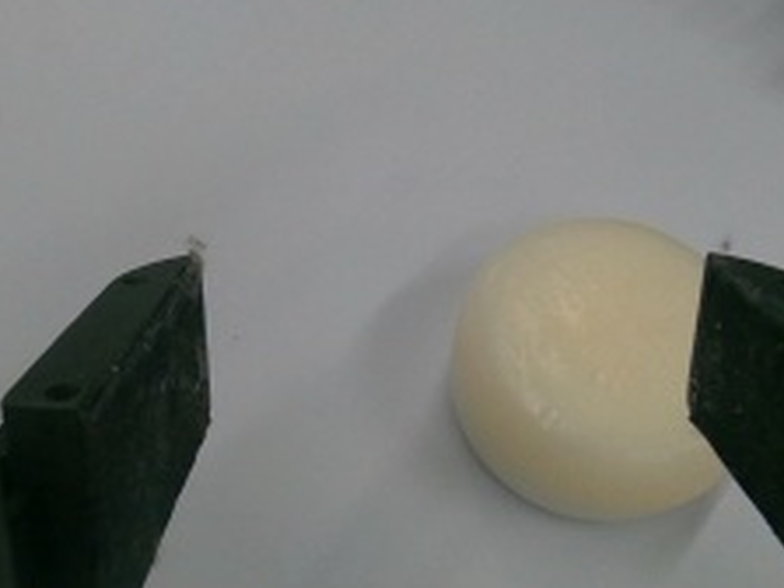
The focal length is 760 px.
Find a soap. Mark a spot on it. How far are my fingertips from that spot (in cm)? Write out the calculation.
Where the fingertips would meet: at (436, 313), depth: about 11.4 cm
Soap: at (575, 334), depth: about 15.6 cm
Forward = object depth - fingertip depth = 15.6 - 11.4 = 4.2 cm
Right of the fingertips: about 3.2 cm
Down from the fingertips: about 0.7 cm
Total distance = sqrt(forward^2 + right^2 + down^2) = sqrt(4.2^2 + 3.2^2 + 0.7^2) = 5.3 cm
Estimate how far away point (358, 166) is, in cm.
23.0
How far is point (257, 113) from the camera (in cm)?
24.1
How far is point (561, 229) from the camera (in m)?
0.17
